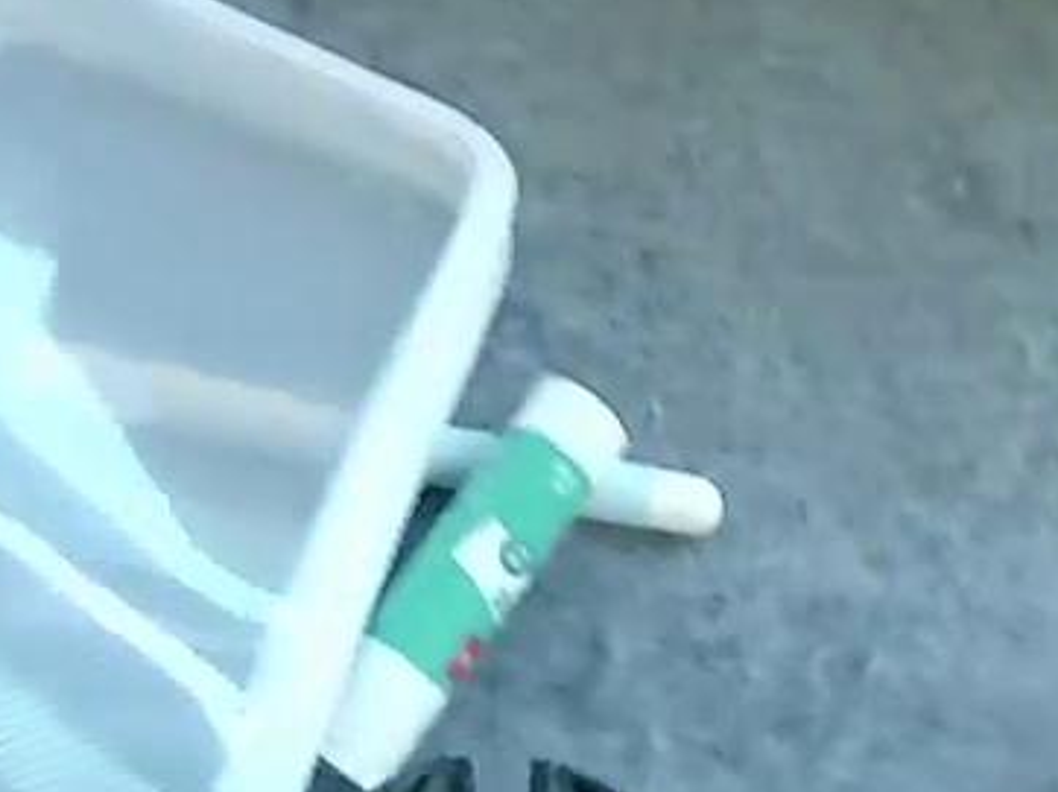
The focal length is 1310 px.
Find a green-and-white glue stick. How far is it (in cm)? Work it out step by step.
Position in the image: (445, 606)
Edges: (334, 767), (591, 394)
Apparent size = √((591 − 334)² + (767 − 394)²) = 453 px
Actual size ≈ 8.3 cm
Distance from the camera = focal length × actual size ÷ apparent size = 1310 × 8.3 ÷ 453 = 24.0 cm
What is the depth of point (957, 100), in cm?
34.8
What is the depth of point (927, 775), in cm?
25.4
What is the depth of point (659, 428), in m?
0.281
